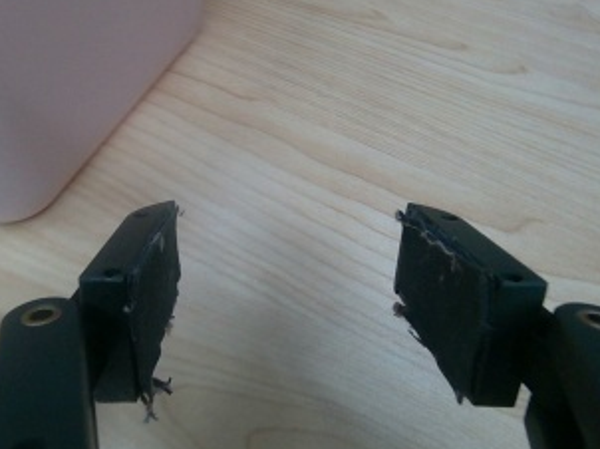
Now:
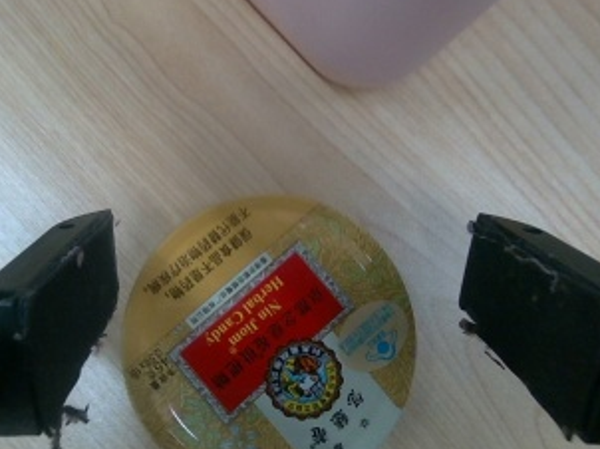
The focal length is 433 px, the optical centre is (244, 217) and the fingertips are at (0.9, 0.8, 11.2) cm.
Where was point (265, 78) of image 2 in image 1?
out of view
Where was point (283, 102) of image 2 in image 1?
out of view
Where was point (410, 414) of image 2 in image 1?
out of view
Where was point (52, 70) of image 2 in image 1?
out of view
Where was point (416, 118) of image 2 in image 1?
[80, 227]
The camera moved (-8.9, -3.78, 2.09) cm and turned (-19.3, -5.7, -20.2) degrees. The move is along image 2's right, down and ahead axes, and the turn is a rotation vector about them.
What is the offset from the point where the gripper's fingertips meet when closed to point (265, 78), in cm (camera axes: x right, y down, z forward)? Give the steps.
In image 1: out of view, so can't triangulate
Depth by eye ≈ 13.3 cm
Right of the camera = (x - centre x) * depth / focal length = (265 - 244) * 13.3 / 433 = 0.6 cm
Down from the camera = (y - centre y) * depth / focal length = (78 - 217) * 13.3 / 433 = -4.3 cm
From the fingertips = (right, down, depth) - fingertips = (0.6, -4.3, 13.3) - (0.9, 0.8, 11.2) = (-0.3, -5.1, 2.1) cm
Between the fingers? no
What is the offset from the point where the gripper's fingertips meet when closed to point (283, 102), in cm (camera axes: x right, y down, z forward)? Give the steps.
In image 1: out of view, so can't triangulate
Depth by eye ≈ 13.3 cm
Right of the camera = (x - centre x) * depth / focal length = (283 - 244) * 13.3 / 433 = 1.2 cm
Down from the camera = (y - centre y) * depth / focal length = (102 - 217) * 13.3 / 433 = -3.5 cm
From the fingertips = (right, down, depth) - fingertips = (1.2, -3.5, 13.3) - (0.9, 0.8, 11.2) = (0.3, -4.3, 2.1) cm
Between the fingers? no
